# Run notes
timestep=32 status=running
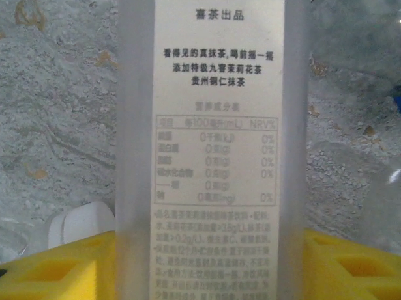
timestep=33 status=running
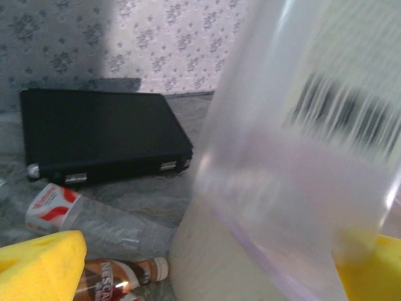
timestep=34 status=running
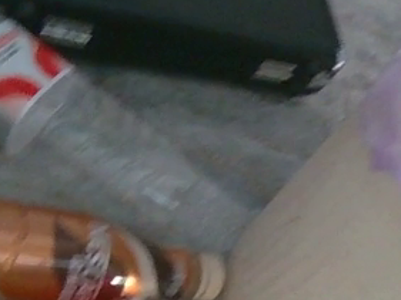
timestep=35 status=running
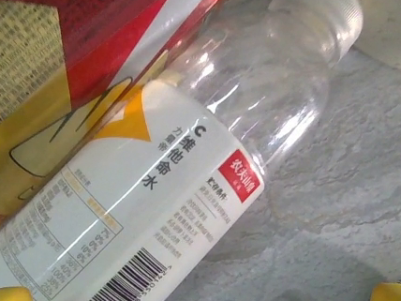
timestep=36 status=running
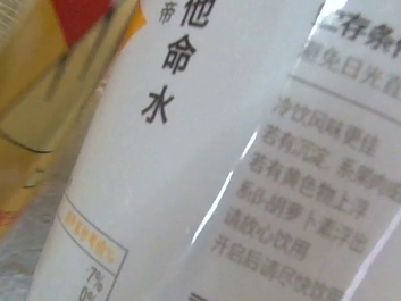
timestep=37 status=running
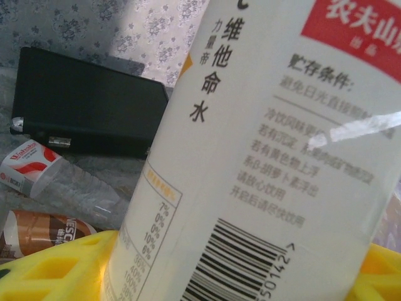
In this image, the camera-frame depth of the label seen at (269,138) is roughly 5.1 centimeters.
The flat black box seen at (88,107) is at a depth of 44.0 centimeters.
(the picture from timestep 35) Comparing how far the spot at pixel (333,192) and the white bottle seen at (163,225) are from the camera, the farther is the spot at pixel (333,192).
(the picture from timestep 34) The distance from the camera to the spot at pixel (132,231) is 40.6 centimeters.
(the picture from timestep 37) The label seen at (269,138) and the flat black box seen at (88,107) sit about 45.4 centimeters from each other.
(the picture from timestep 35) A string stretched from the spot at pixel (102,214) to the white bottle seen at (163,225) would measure 2.1 centimeters.
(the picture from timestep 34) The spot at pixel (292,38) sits 47.3 centimeters from the camera.
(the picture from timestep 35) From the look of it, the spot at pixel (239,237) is 19.8 centimeters from the camera.
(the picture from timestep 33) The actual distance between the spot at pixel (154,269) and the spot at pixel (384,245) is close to 34.2 centimeters.
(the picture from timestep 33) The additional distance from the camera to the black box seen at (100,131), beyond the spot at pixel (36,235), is 9.7 centimeters.
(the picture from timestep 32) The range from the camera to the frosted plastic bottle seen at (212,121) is 6.1 centimeters.
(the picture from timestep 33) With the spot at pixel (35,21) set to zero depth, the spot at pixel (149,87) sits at 26.8 centimeters.
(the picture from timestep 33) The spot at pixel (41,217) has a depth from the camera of 32.6 centimeters.
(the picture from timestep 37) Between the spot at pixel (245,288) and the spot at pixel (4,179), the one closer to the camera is the spot at pixel (245,288).
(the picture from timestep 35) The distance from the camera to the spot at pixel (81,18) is 12.1 centimeters.
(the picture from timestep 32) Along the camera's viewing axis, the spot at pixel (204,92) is 6.1 centimeters out.
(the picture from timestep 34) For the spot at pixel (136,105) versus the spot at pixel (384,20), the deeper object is the spot at pixel (384,20).
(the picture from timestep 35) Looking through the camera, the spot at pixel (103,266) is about 11.9 centimeters away.
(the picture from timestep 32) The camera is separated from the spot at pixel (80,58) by 12.0 centimeters.
